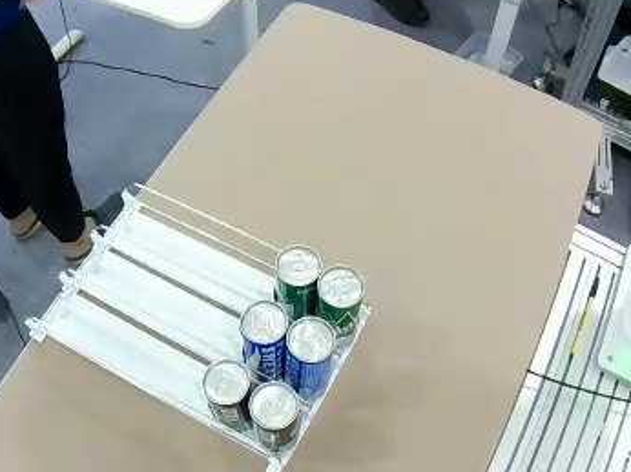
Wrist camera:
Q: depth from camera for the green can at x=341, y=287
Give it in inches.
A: 27.7 in
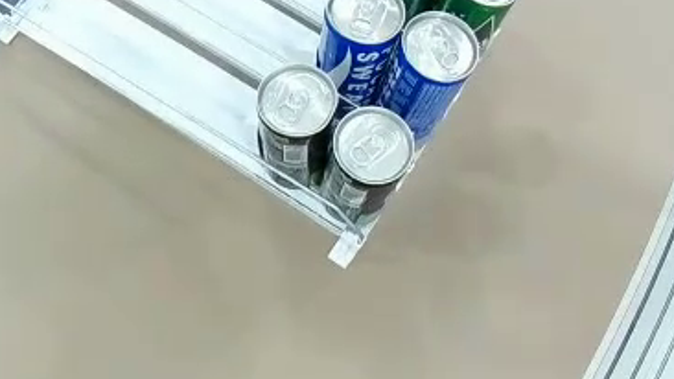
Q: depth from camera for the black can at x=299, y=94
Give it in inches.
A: 16.4 in
